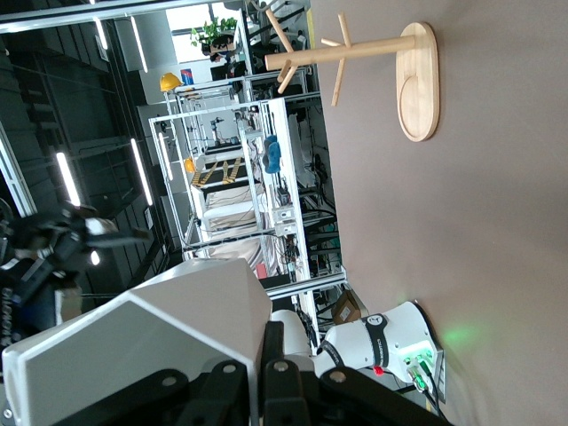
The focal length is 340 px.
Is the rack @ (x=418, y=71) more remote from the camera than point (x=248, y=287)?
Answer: Yes.
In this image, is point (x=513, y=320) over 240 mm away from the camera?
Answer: Yes.
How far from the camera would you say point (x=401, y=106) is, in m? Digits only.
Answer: 0.729
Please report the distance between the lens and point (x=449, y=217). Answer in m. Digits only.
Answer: 0.673
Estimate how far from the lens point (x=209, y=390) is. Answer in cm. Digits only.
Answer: 10.3
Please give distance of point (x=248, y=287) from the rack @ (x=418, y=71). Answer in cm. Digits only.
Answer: 63.2
